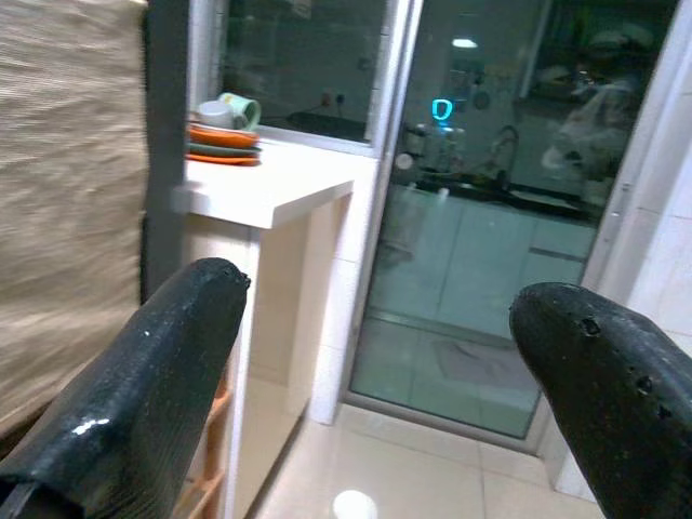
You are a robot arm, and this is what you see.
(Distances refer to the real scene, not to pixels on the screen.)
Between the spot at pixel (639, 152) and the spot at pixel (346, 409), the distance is 104 cm.
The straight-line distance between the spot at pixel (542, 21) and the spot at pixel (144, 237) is 102 cm.
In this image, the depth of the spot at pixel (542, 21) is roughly 102 cm.
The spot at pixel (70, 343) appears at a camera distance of 38 cm.
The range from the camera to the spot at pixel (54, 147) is 33 cm.
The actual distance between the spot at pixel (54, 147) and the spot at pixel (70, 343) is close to 17 cm.
